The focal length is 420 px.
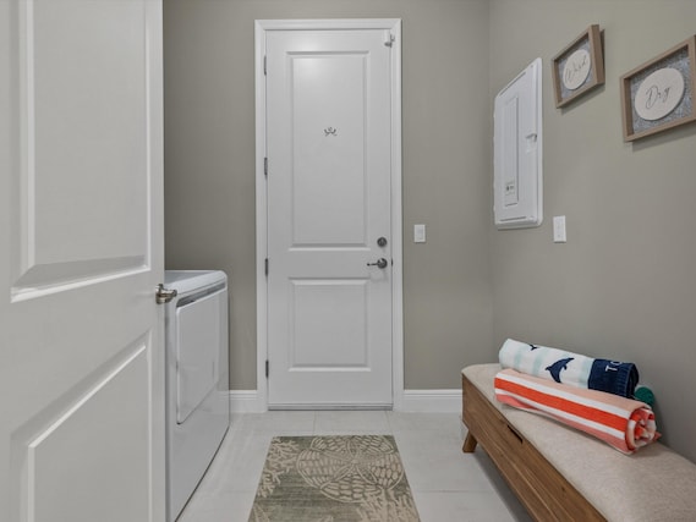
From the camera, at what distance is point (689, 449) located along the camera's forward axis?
1226 millimetres

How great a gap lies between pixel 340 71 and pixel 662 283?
2.03m

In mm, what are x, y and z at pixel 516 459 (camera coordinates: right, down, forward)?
(576, 678, 1475)

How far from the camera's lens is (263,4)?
257cm

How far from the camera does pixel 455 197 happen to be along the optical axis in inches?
104

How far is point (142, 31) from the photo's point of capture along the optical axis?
97cm

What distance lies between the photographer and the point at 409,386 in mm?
2652

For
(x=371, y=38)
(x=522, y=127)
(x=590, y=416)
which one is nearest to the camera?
(x=590, y=416)

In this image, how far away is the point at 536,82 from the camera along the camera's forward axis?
2041 millimetres

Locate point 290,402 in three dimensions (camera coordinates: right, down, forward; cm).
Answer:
(-36, 88, 261)

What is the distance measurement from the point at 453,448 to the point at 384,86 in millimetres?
2089

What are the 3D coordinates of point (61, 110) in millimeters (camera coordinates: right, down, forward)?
(-418, -219, 602)

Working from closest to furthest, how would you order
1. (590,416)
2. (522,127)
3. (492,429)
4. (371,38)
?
(590,416)
(492,429)
(522,127)
(371,38)

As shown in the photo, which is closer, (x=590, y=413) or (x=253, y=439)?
(x=590, y=413)

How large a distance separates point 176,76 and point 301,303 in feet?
5.23

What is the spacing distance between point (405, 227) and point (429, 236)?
0.53 ft

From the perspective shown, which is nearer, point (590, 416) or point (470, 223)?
point (590, 416)

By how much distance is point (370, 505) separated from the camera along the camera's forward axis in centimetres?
168

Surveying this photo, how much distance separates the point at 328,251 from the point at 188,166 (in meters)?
1.01

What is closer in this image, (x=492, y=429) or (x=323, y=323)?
(x=492, y=429)

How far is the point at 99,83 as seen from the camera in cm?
73

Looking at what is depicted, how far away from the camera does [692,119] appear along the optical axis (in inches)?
46.1

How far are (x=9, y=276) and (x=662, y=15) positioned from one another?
174cm
